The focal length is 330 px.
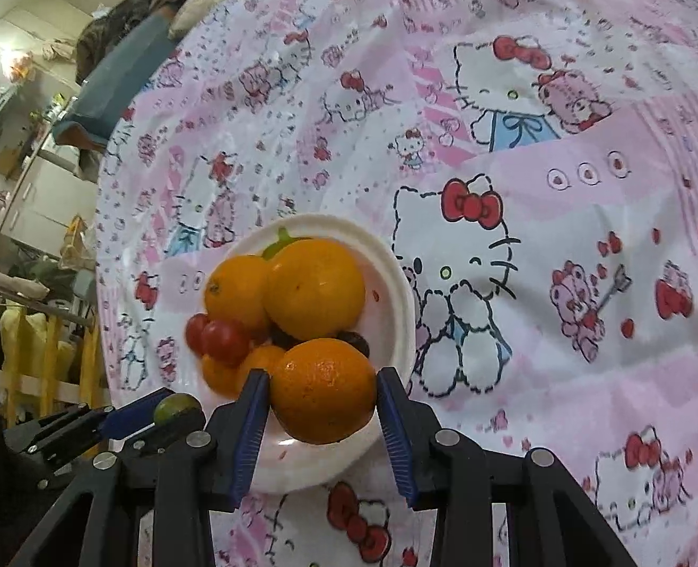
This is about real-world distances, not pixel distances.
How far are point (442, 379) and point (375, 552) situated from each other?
0.12 m

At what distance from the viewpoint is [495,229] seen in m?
0.17

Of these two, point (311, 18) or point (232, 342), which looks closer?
point (232, 342)

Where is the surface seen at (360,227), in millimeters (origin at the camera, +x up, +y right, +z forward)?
(37, 8, 211)

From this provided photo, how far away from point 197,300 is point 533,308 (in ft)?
0.88

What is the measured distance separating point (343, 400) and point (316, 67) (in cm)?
35.2

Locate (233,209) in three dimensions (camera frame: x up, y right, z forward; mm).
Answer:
(71, -110, 294)

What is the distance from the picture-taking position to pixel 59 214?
164.8 centimetres

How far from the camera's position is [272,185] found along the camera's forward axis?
10.88 inches

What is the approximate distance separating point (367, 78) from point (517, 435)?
302mm

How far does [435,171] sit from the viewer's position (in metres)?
0.21

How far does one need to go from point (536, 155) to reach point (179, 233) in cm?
34.0

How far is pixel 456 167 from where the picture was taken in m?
0.20

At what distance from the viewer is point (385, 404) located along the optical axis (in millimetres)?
101

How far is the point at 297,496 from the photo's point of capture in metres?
0.19

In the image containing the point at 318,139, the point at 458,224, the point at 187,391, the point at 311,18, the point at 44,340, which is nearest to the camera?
the point at 458,224

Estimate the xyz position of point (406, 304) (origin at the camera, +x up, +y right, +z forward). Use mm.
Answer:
(-11, 31, 178)

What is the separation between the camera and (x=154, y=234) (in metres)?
0.34

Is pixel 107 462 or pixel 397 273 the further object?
pixel 397 273

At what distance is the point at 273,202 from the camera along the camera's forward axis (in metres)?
0.27

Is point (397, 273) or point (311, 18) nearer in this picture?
point (397, 273)

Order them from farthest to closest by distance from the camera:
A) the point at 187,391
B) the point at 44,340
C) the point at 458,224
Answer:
the point at 44,340 > the point at 187,391 > the point at 458,224

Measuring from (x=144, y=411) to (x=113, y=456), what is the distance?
13.3 cm
